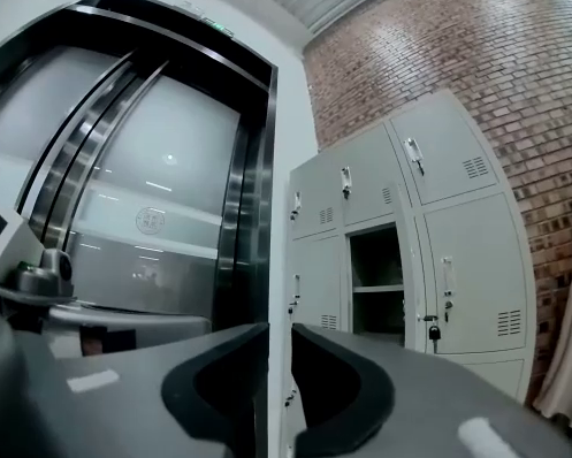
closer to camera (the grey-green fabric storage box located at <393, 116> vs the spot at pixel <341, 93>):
Not found
camera range to the bare shelf located at <378, 289>:
51 centimeters
depth margin the spot at pixel <231, 275> over the spot at pixel <365, 231>:
26 centimeters
